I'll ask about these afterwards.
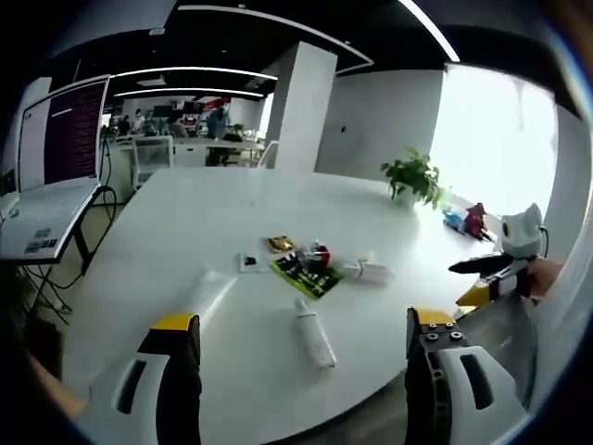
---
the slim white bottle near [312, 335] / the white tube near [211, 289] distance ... 17.7 cm.
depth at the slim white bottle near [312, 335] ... 22.7 cm.
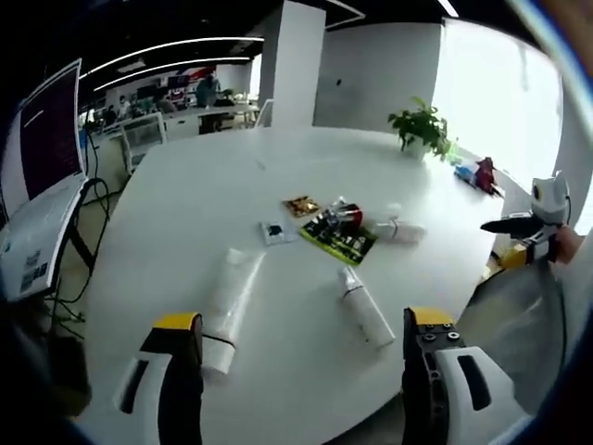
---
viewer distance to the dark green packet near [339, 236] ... 34.1 cm.
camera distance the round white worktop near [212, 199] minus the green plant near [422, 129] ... -40.3 cm.
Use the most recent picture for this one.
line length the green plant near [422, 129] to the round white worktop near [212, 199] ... 103.4 cm.
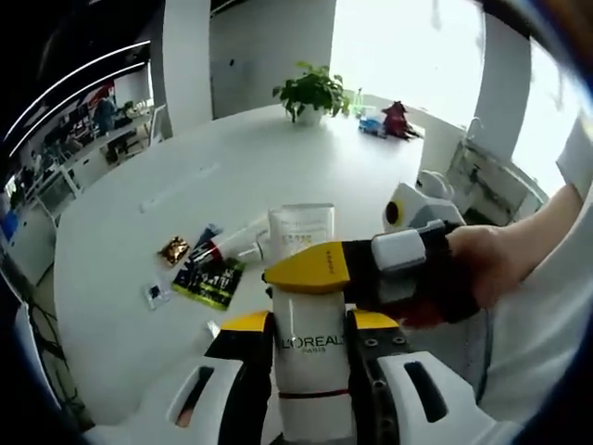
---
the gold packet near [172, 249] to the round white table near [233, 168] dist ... 34.0 cm.
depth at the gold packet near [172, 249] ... 34.5 cm.
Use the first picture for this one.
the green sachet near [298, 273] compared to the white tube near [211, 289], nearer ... The white tube.
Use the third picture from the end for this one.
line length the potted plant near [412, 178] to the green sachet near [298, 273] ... 91.9 cm.
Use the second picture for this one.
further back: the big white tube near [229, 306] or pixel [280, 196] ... Pixel [280, 196].
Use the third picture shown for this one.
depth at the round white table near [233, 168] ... 58.9 cm.
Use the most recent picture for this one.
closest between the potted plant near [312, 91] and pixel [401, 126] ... The potted plant near [312, 91].
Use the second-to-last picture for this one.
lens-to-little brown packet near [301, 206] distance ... 40.9 cm.
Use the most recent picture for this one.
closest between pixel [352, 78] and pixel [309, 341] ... Pixel [309, 341].
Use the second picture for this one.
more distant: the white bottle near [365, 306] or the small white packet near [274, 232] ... The small white packet.
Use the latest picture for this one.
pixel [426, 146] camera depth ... 186.9 cm.
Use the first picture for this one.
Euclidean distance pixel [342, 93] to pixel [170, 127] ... 356.2 cm.
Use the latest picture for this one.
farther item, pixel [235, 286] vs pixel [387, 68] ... Pixel [387, 68].
